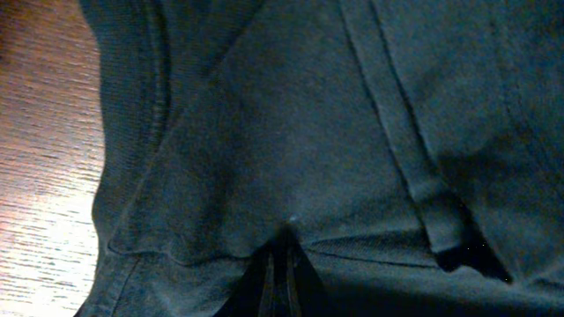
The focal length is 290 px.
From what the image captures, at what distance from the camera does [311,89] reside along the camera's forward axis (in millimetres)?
81

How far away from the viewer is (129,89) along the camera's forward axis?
0.268ft

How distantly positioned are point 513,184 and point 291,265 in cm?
8.0

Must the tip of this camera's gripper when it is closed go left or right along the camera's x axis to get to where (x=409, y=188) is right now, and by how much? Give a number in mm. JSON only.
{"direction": "right", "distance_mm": 43}

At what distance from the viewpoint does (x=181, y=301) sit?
10.9cm

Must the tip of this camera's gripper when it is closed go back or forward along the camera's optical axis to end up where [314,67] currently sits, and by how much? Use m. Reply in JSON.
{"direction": "back", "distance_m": 0.017}

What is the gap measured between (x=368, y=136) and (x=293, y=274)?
4.5 centimetres

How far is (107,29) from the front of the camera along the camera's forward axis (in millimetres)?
76

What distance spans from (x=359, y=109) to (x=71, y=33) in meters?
0.082

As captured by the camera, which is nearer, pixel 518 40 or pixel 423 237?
pixel 518 40

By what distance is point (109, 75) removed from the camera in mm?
80

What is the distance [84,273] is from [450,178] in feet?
0.446

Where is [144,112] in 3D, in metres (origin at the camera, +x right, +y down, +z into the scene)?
(-0.041, -0.014, 0.084)

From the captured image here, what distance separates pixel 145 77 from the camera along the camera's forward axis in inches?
3.16

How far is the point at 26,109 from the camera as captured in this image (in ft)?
0.279

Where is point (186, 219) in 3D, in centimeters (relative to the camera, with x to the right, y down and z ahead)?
(-3.2, 2.0, 9.5)

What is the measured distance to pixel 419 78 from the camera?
0.081 metres

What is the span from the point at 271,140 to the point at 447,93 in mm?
54

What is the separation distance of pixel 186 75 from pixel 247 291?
0.193 feet

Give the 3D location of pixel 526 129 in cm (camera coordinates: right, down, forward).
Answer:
(7.8, -1.0, 9.1)

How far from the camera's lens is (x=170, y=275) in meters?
0.104

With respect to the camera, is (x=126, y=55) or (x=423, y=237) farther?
(x=423, y=237)

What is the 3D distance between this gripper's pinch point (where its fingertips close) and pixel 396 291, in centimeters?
5.0

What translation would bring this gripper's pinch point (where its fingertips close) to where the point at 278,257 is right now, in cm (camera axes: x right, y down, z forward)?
(0.0, 0.1, 0.4)
